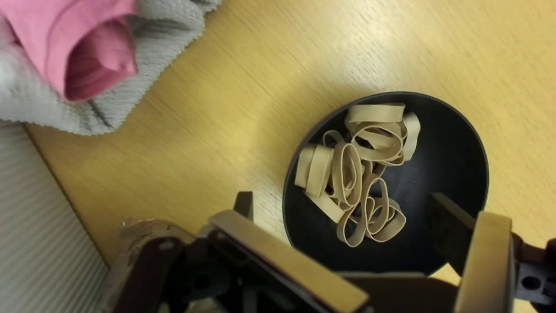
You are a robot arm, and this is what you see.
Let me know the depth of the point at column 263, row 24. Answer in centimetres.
Around 26.8 cm
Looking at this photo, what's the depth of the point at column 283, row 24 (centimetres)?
Around 26.9 cm
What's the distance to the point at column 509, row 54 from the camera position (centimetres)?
Around 29.4 cm
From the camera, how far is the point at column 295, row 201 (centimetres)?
Around 28.1 cm
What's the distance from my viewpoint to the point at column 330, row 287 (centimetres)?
Around 7.9 cm
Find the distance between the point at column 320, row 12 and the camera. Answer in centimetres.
Around 26.9 cm
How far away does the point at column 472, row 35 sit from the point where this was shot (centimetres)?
Around 28.6 cm
